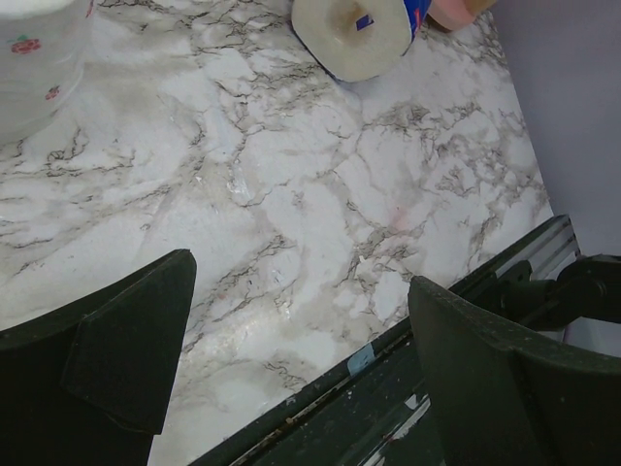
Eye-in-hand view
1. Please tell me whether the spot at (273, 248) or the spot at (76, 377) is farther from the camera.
the spot at (273, 248)
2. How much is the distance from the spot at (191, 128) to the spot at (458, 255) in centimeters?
around 33.7 centimetres
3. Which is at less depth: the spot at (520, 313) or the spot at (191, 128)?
the spot at (191, 128)
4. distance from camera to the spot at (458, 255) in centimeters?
around 45.8 centimetres
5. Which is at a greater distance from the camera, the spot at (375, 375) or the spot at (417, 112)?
the spot at (417, 112)
